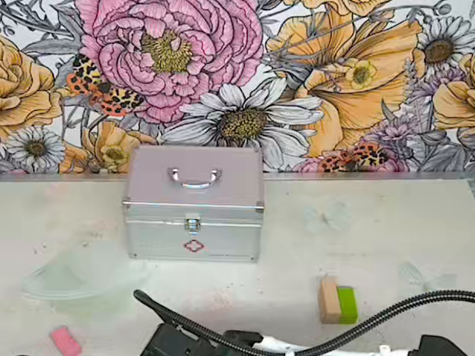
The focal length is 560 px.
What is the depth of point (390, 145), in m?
1.226
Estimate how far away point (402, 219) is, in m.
1.186
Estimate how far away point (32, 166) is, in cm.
126.6
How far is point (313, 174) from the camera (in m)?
1.293
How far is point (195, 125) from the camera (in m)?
1.172
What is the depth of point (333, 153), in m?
1.238
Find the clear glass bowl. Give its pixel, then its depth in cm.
(90, 286), 106.7 cm
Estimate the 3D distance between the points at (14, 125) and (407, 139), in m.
0.842
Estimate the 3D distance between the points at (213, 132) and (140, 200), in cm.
28.9
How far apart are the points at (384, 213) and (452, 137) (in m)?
0.225
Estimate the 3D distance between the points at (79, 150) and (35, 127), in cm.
10.2
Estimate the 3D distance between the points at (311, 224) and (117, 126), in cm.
45.4
